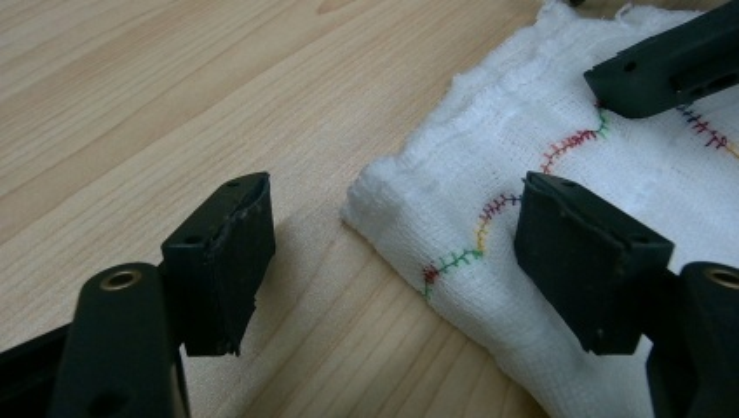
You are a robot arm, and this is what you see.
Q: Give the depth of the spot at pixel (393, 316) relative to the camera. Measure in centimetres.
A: 10
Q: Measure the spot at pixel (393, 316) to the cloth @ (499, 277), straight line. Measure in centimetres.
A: 3
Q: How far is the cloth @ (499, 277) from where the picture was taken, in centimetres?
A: 8
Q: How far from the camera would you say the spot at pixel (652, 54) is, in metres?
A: 0.09
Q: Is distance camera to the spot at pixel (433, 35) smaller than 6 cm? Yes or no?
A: No
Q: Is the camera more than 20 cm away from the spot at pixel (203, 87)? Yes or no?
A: No
